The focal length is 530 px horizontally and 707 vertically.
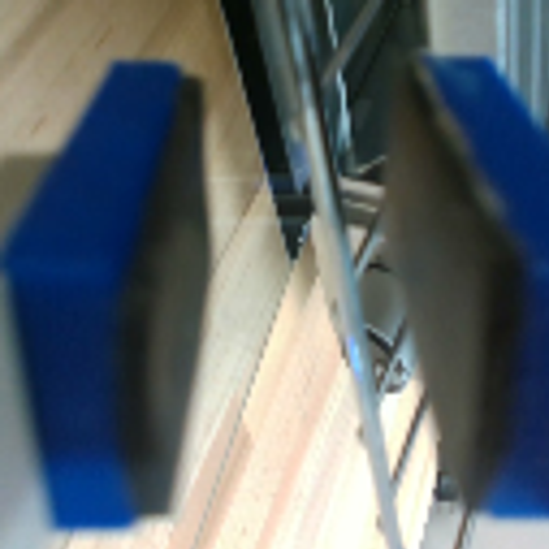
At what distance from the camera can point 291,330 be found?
26.4cm

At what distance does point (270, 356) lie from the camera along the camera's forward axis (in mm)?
251

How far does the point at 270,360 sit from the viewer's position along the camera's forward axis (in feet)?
0.83

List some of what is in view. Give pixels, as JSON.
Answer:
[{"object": "oven tray", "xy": [347, 261]}]

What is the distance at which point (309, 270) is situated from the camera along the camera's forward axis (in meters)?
0.27

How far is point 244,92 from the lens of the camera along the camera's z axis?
19.3 centimetres

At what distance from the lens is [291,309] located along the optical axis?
0.26m

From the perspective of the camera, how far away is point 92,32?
0.14m
